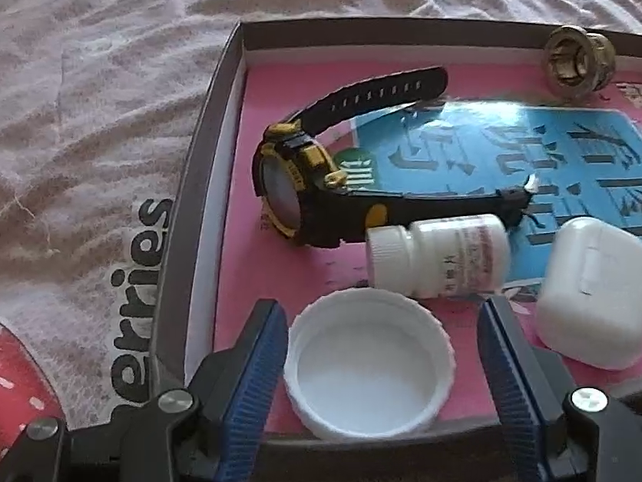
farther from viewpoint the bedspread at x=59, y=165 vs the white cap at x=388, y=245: bedspread
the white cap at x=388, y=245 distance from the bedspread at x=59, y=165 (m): 0.17
